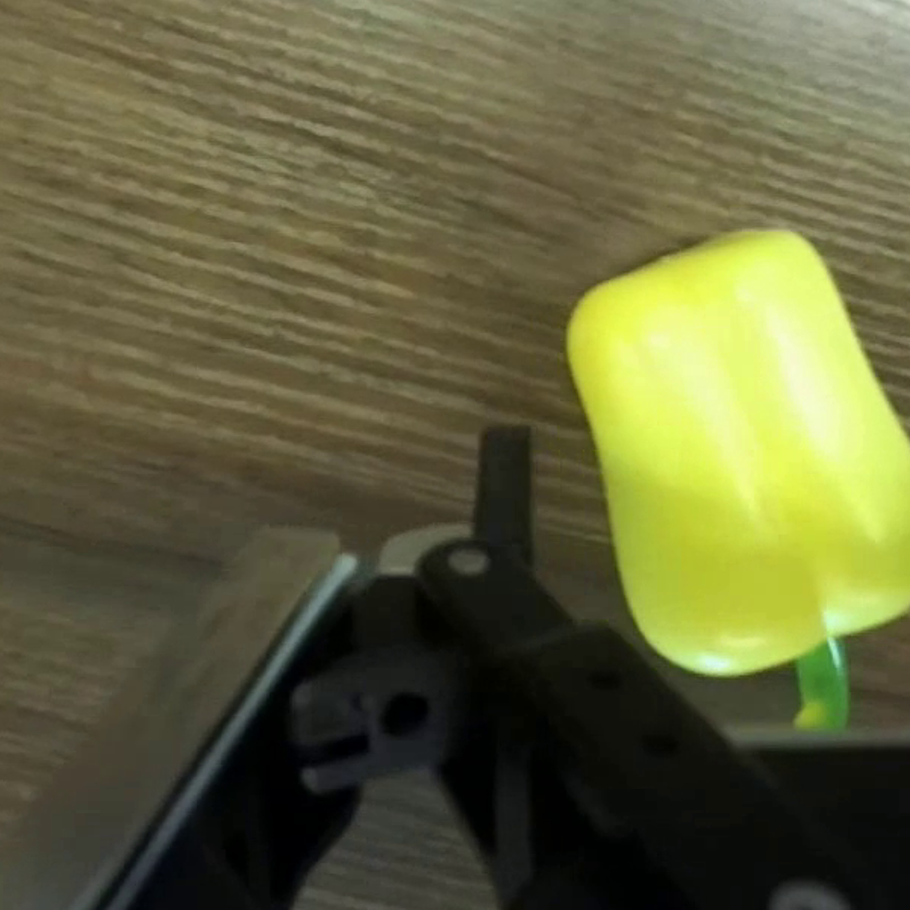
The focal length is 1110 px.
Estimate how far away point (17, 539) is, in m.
0.180
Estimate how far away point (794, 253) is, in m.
0.159
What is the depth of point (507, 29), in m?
0.170
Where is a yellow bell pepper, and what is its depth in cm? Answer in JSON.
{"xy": [779, 521], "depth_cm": 15.2}
